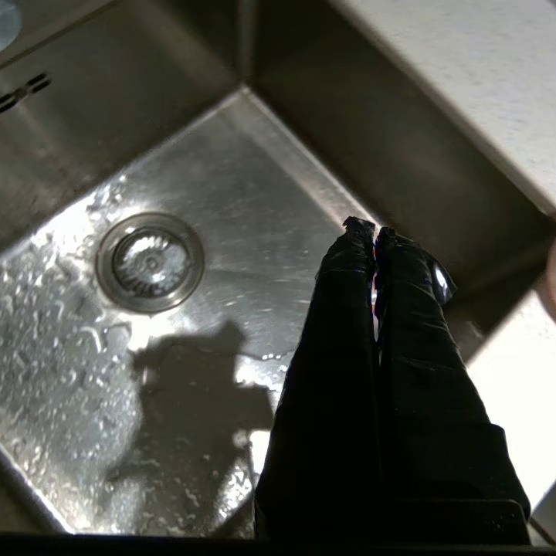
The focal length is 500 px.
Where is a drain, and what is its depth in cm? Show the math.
Position in the image: (150, 253)
Endpoints: (97, 262), (203, 262)
Size in the image = 203 - 97 = 106 px
Actual size ~ 11.1 cm
Distance = focal length * actual size / size in the image = 500 * 11.1 / 106 = 52.4 cm
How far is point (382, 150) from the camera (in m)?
0.496
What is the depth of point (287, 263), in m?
0.584
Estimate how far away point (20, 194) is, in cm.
46.3
